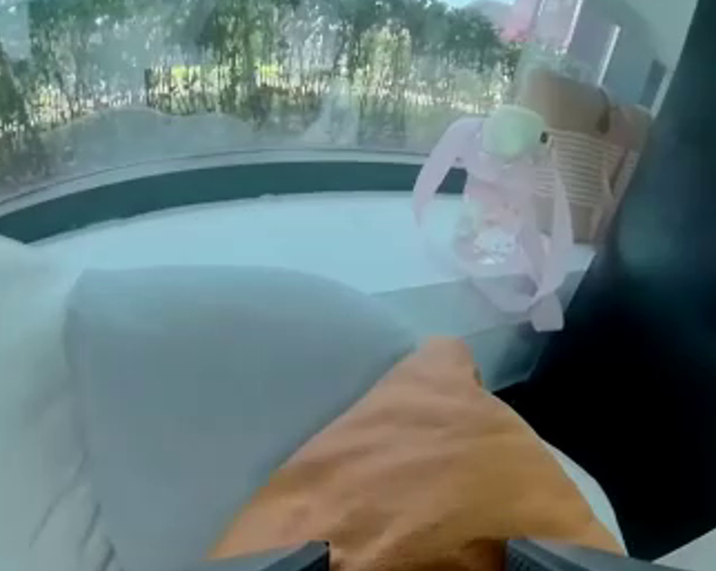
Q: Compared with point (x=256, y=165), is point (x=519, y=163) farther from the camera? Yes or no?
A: No.
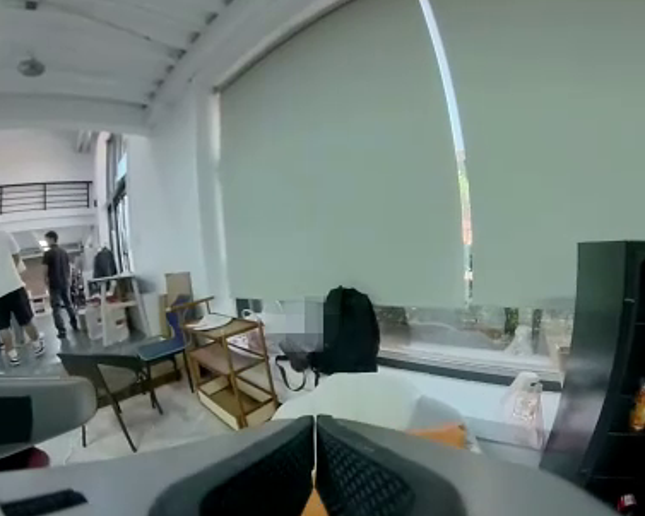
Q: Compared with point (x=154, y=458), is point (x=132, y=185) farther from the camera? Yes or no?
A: Yes.
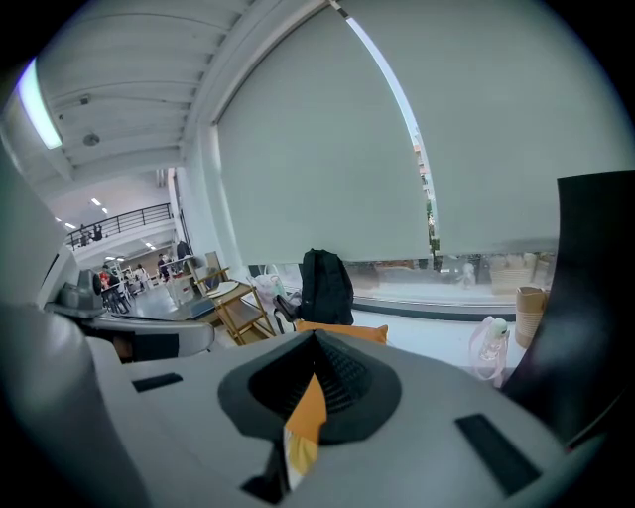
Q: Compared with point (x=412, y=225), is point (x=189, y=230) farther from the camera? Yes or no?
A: Yes.
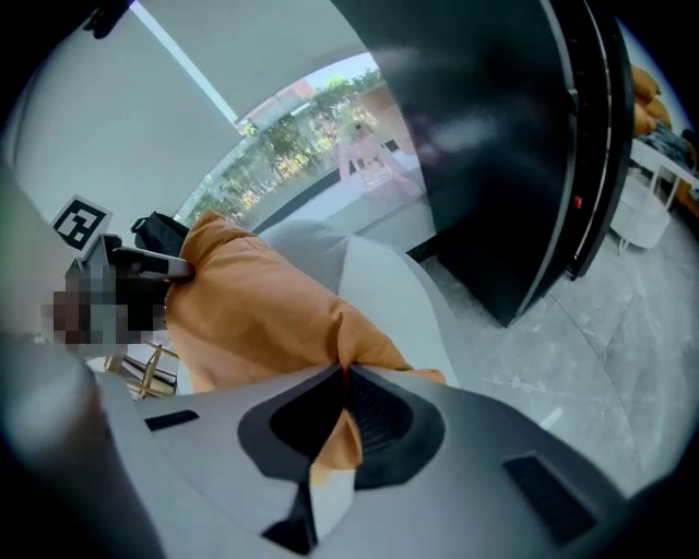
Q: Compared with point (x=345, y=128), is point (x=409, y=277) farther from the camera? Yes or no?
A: No.
